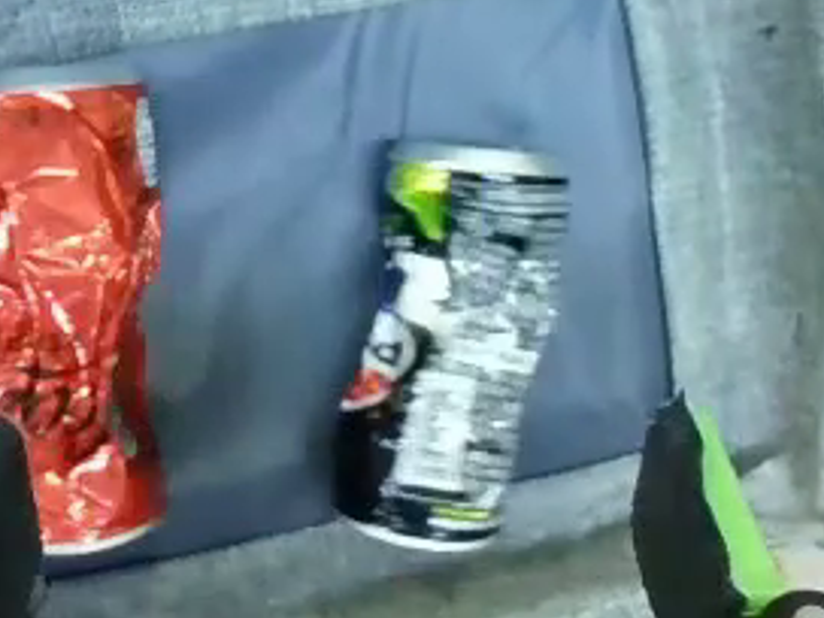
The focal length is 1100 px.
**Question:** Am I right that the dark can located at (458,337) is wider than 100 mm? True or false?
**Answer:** false

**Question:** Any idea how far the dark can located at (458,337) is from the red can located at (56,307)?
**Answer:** 107 mm

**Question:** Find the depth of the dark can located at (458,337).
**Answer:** 290 mm

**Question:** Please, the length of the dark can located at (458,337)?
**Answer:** 110 mm

